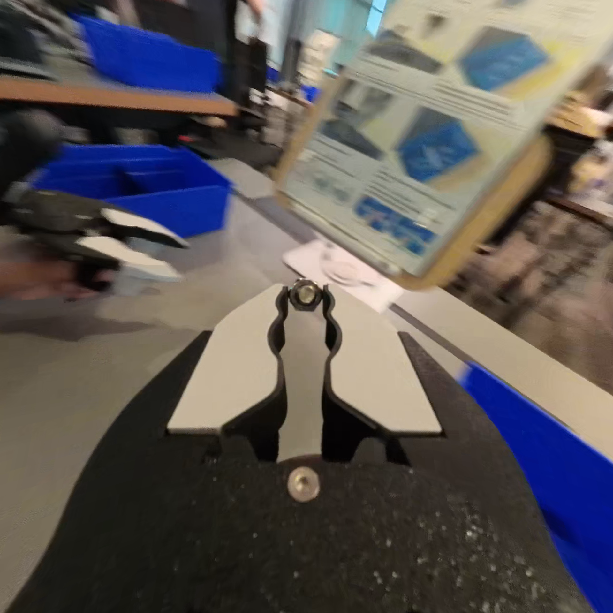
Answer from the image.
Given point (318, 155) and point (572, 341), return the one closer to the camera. Point (318, 155)
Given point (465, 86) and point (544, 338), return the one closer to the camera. Point (465, 86)
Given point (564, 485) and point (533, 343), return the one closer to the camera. Point (564, 485)
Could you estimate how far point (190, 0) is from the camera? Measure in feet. 4.8 feet
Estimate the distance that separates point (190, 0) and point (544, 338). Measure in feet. 10.1 feet
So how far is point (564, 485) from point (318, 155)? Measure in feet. 1.8 feet
